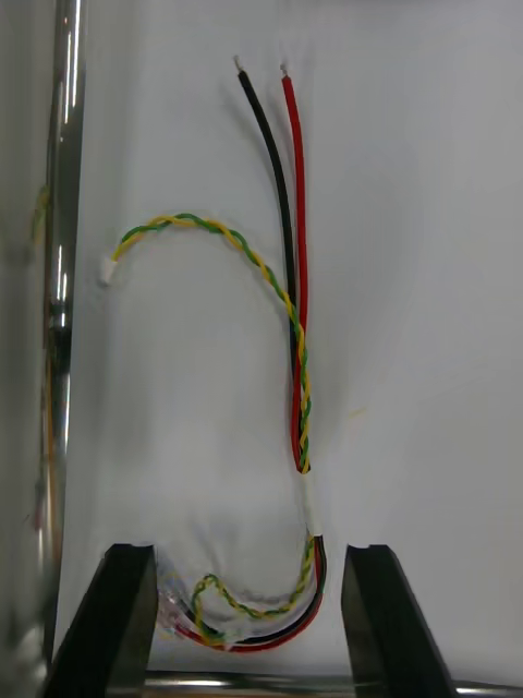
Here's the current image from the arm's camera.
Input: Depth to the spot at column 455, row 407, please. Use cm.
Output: 12.6 cm
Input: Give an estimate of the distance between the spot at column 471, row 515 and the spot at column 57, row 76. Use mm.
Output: 165 mm
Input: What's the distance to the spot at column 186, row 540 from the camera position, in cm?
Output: 13.3 cm
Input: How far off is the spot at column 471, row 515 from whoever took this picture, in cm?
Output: 13.9 cm
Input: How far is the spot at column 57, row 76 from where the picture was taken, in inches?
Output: 3.5 in
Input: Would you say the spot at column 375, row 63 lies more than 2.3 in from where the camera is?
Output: Yes
